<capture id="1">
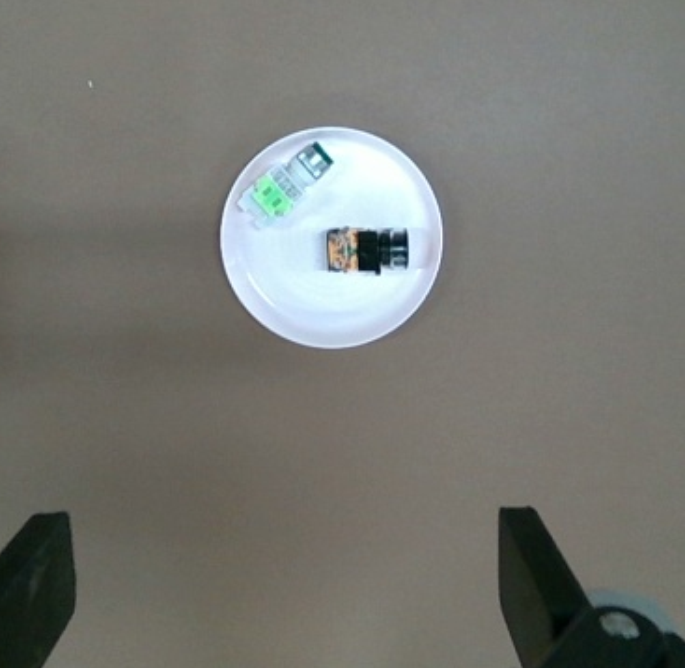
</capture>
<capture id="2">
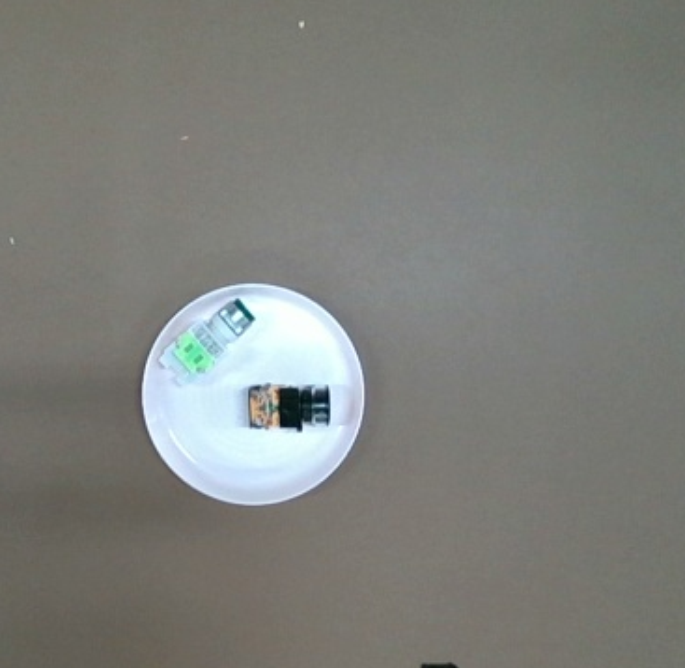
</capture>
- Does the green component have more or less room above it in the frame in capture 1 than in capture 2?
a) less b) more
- a) less
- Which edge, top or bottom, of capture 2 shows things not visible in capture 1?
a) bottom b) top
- b) top
